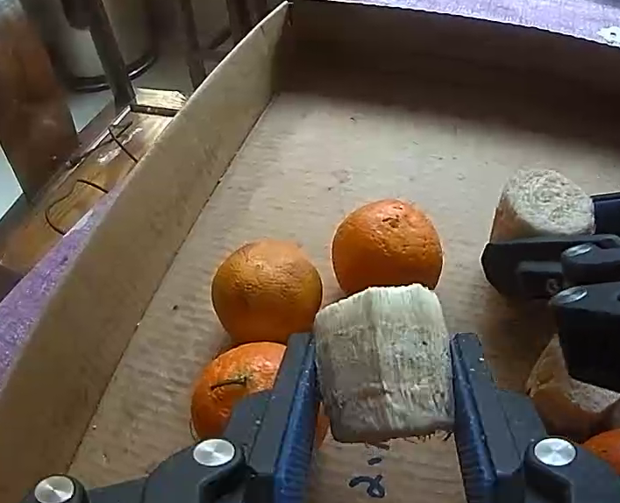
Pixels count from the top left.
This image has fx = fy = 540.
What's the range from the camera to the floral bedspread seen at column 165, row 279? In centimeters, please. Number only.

no floral bedspread visible

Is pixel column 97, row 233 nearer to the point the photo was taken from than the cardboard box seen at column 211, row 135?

yes

